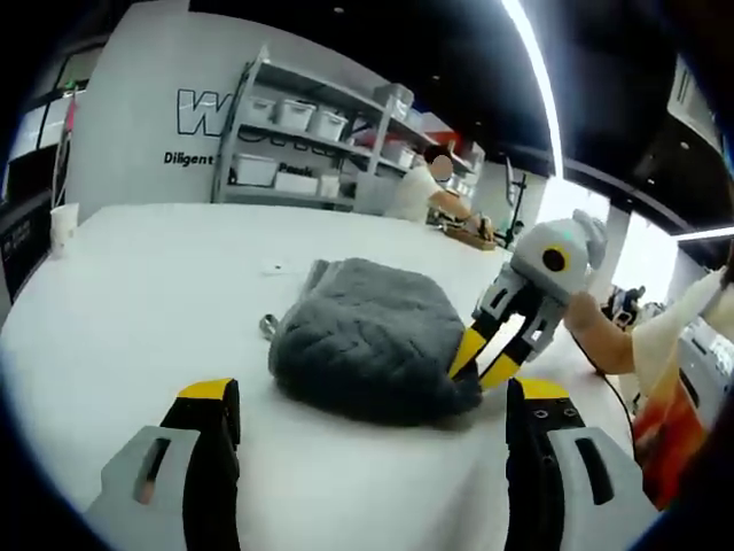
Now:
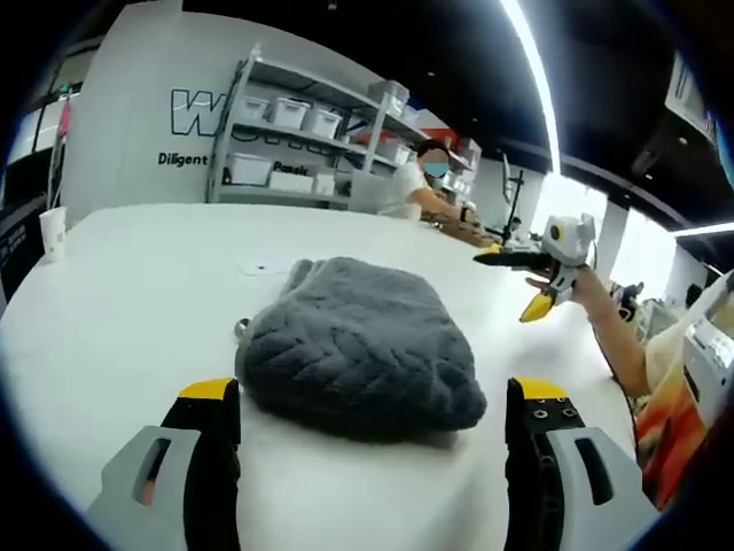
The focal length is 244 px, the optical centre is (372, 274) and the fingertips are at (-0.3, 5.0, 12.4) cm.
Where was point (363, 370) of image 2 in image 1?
[386, 359]
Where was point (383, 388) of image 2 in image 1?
[404, 375]
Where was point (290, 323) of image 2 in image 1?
[319, 316]
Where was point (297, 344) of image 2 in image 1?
[328, 336]
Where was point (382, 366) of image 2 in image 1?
[402, 356]
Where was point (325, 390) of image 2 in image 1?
[352, 377]
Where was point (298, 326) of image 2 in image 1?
[327, 319]
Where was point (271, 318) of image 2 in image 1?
[302, 312]
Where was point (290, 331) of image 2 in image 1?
[320, 323]
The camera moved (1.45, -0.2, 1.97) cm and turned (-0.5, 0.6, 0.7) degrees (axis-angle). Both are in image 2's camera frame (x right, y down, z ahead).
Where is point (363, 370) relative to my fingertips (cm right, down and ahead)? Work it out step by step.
Same point in image 1: (386, 359)
Lens distortion: too large to triangulate
Depth by eye ~ 13.8 cm
Right of the camera ~ -0.5 cm
Down from the camera ~ 5.7 cm
Offset = (right, down, depth) - fingertips = (-0.5, 5.7, 13.8) - (-0.3, 5.0, 12.4) = (-0.2, 0.7, 1.4) cm
Between the fingers? maybe
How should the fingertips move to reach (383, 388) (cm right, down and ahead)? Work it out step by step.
Same point in image 1: (404, 375)
Lens distortion: too large to triangulate
Depth by eye ~ 13.5 cm
Right of the camera ~ 0.7 cm
Down from the camera ~ 6.8 cm
Offset = (right, down, depth) - fingertips = (0.7, 6.8, 13.5) - (-0.3, 5.0, 12.4) = (1.0, 1.8, 1.1) cm
Between the fingers? maybe
